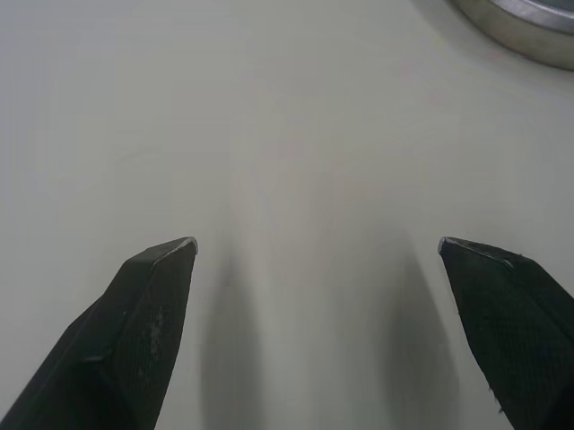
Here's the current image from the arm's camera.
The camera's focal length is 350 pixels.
The picture puts the surface at (x=314, y=281) at a depth of eleven centimetres.
The picture puts the surface at (x=175, y=314) at a depth of eight centimetres.
The picture puts the surface at (x=374, y=356) at a depth of ten centimetres.
The picture puts the surface at (x=166, y=365) at a depth of seven centimetres.
The picture puts the surface at (x=535, y=50) at a depth of thirteen centimetres.
The picture puts the surface at (x=541, y=32) at a depth of thirteen centimetres.
The surface at (x=249, y=399) sits ten centimetres from the camera.
